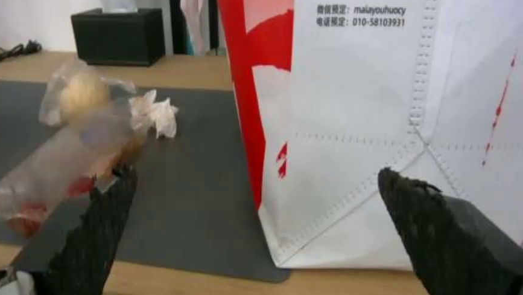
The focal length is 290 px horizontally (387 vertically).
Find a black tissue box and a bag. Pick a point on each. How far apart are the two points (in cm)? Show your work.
Black tissue box: pixel (122, 39), depth: about 75.0 cm
Bag: pixel (371, 63), depth: about 20.7 cm
Offset in the image plane: about 43.8 cm
Depth offset = 75.0 - 20.7 = 54.3 cm
Distance = sqrt(offset in the image plane^2 + depth offset^2) = sqrt(43.8^2 + 54.3^2) = 69.8 cm
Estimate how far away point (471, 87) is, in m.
0.20
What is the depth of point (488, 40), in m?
0.20
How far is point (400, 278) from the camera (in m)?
0.27
